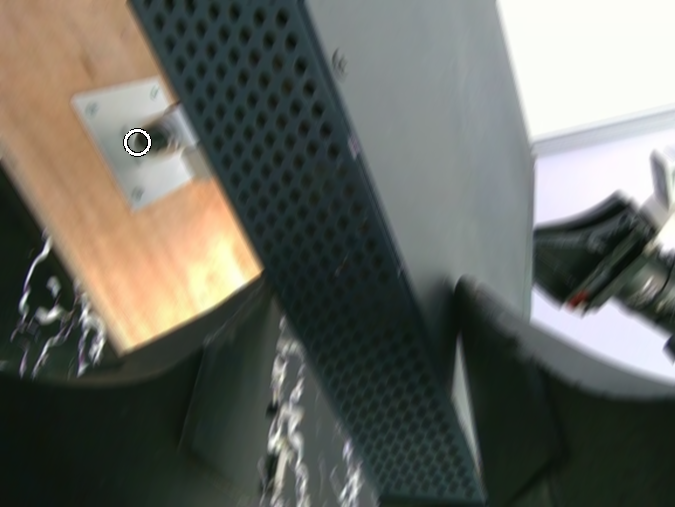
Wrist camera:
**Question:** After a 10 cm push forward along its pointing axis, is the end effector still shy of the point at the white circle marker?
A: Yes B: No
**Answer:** A: Yes

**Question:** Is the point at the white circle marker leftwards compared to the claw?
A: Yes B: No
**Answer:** A: Yes

